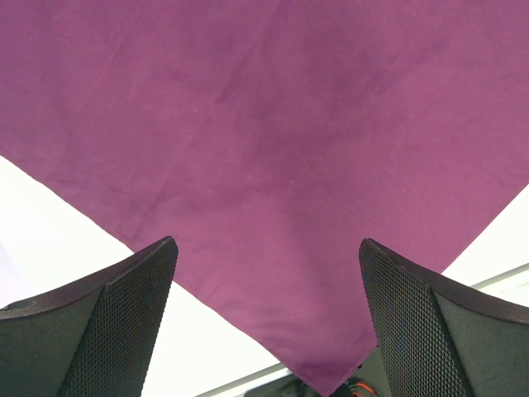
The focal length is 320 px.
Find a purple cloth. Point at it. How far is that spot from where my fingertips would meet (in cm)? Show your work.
Where the fingertips would meet: pixel (267, 245), depth ~ 14.9 cm
Purple cloth: pixel (270, 134), depth ~ 33.1 cm
Ahead = object depth - fingertip depth = 33.1 - 14.9 = 18.2 cm
Right of the fingertips ~ 0.2 cm
Down from the fingertips ~ -8.9 cm
Total distance = sqrt(ahead**2 + right**2 + down**2) = sqrt(18.2**2 + 0.2**2 + (-8.9)**2) = 20.3 cm
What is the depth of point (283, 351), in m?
0.376
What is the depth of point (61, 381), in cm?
6.9
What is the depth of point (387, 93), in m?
0.315
